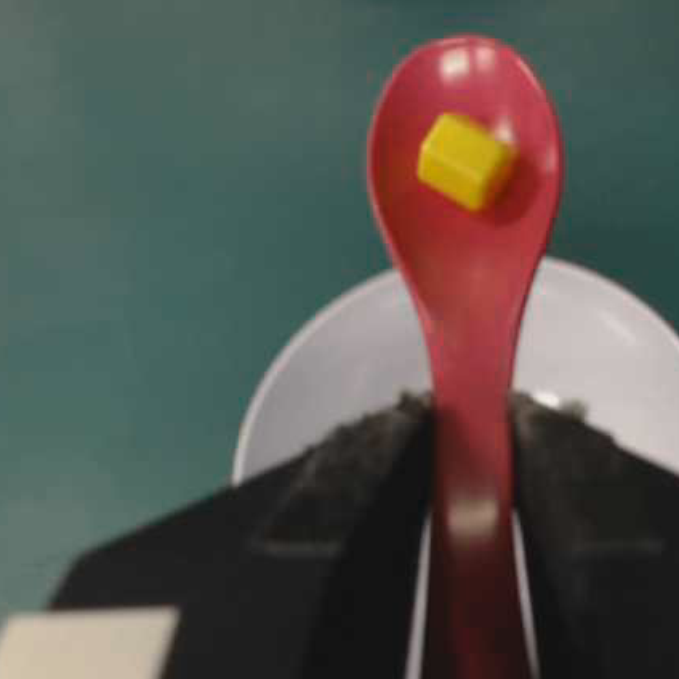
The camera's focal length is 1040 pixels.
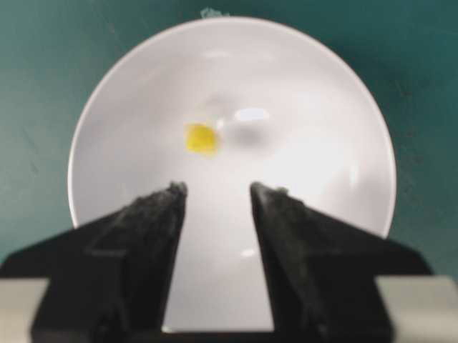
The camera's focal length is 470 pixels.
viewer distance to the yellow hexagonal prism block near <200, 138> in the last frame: 26.6 cm.
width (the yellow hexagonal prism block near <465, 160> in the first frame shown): 1.5 cm.
